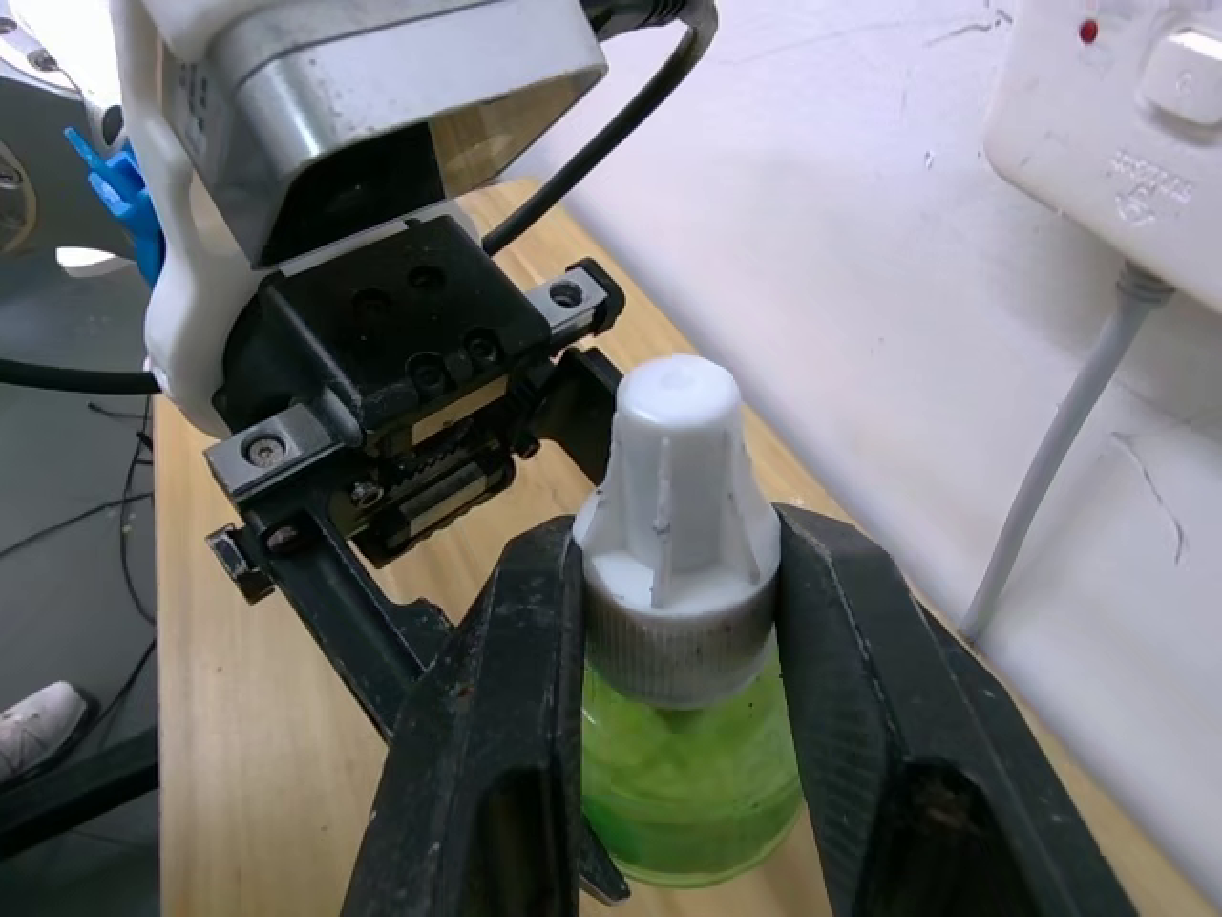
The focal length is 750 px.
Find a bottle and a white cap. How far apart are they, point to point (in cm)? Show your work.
Bottle: pixel (690, 765), depth ≈ 9.6 cm
White cap: pixel (676, 533), depth ≈ 8.0 cm
Offset in the image plane ≈ 3.2 cm
Depth offset = 9.6 - 8.0 = 1.6 cm
Straight-line distance = √(offset in the image plane² + depth offset²) = √(3.2² + 1.6²) = 3.6 cm
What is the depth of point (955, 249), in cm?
23.3
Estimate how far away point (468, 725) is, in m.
0.063
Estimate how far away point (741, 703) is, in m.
0.094
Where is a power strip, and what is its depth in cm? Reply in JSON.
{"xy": [1104, 115], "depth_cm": 14.2}
